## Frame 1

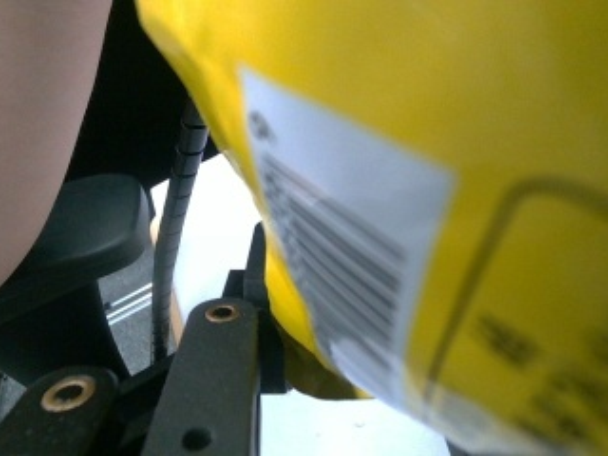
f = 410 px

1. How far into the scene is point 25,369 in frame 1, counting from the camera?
27.7 centimetres
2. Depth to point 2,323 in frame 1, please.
24.4 centimetres
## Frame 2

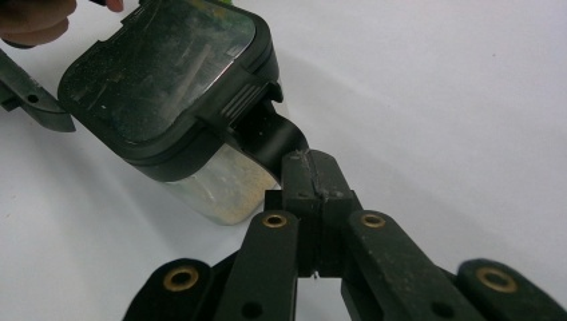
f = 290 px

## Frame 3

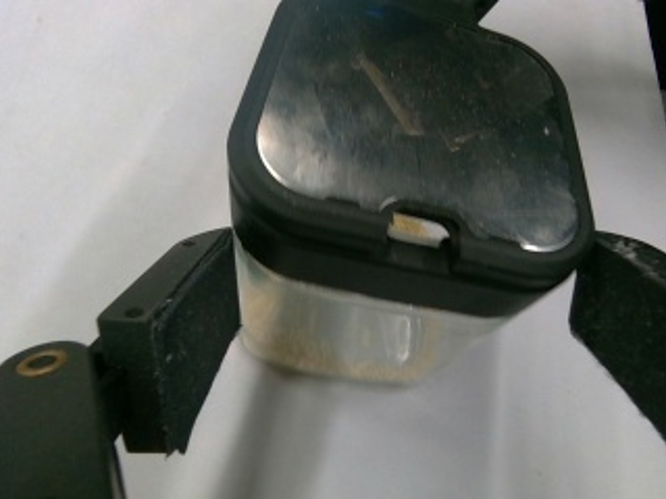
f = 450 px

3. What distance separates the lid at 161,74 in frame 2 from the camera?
10.4 centimetres
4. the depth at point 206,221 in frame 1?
31.9 centimetres
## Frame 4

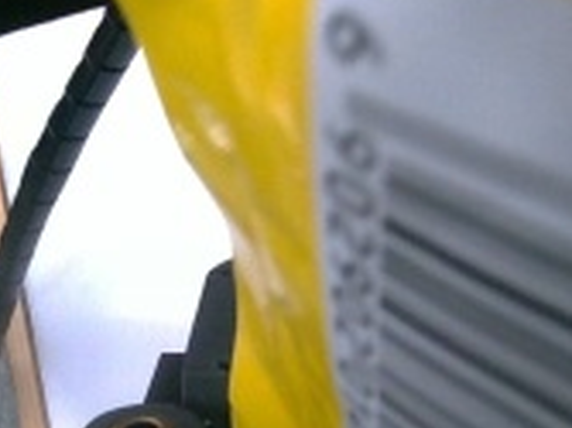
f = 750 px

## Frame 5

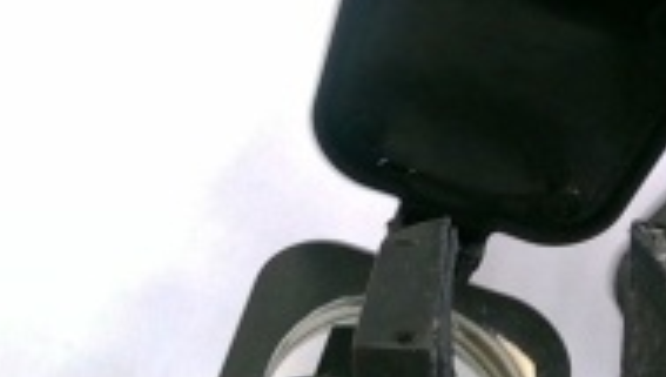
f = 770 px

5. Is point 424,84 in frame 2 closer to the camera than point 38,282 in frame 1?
Yes
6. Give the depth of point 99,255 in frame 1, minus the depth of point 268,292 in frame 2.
17.3 centimetres
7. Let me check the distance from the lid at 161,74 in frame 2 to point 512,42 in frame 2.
21.4 centimetres
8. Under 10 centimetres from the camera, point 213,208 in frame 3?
No
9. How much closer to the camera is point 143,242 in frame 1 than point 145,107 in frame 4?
5.5 centimetres
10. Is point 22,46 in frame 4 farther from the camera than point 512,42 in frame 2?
Yes
